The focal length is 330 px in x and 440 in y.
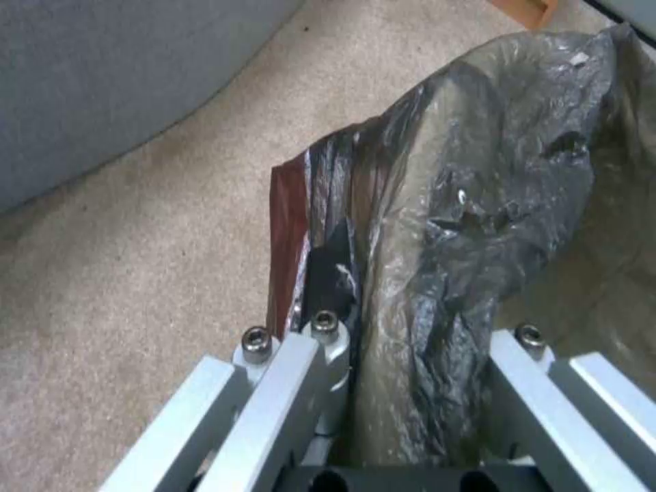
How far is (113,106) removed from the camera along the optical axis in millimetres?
392

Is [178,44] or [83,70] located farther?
[178,44]

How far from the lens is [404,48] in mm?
669

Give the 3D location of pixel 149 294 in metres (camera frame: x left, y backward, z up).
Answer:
(0.206, -0.381, -0.041)

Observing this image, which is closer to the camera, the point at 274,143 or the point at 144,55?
the point at 144,55

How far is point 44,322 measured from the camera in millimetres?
347

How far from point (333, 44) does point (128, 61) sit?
36.9cm

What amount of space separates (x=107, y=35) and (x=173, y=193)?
149 mm

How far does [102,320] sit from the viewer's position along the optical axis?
360 millimetres

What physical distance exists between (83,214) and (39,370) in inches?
5.56

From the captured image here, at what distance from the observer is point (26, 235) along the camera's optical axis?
0.376 meters

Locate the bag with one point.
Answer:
(478, 171)

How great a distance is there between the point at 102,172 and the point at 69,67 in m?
0.120

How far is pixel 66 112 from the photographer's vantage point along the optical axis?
35.5 cm

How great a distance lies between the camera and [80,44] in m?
0.323

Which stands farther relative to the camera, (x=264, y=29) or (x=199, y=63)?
(x=264, y=29)

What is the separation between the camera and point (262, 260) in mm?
428

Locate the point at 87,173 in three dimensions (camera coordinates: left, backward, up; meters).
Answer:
(0.307, -0.421, 0.069)
